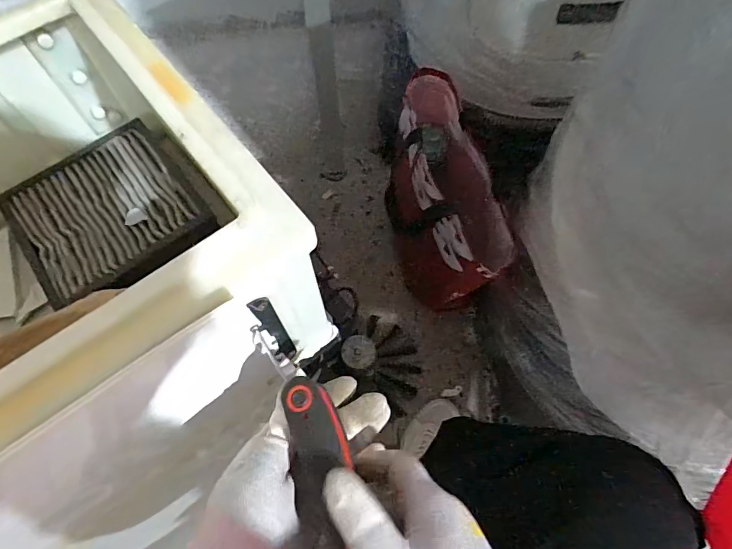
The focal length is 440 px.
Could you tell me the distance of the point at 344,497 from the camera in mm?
227

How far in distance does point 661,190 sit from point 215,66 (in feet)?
3.883

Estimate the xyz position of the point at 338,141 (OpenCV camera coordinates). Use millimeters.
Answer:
(-66, -324, 1060)

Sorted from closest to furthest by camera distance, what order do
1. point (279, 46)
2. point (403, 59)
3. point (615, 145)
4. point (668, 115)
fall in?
point (668, 115), point (615, 145), point (403, 59), point (279, 46)

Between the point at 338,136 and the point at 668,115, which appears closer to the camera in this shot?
the point at 668,115

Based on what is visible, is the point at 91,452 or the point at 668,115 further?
the point at 668,115

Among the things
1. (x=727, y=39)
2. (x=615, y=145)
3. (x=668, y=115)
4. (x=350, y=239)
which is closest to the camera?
(x=727, y=39)

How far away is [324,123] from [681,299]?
2.846ft

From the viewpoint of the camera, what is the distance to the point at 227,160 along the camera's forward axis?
0.316 metres

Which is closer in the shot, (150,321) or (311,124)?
(150,321)

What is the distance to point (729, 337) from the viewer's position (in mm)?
367

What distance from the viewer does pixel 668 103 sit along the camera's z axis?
0.397m

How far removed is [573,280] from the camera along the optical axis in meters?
0.546

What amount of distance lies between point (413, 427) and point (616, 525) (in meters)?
0.456

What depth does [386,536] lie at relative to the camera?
8.45 inches

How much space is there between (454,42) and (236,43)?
2.209ft

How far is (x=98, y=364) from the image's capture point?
0.261 m

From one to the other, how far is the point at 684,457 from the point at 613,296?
17.5cm

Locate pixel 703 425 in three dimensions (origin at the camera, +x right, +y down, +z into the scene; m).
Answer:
(0.322, 0.144, 0.417)

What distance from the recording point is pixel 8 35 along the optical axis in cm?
40.3

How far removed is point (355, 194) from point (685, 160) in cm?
73.6

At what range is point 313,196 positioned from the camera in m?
1.103

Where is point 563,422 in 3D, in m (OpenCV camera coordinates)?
(0.297, 0.223, 0.657)
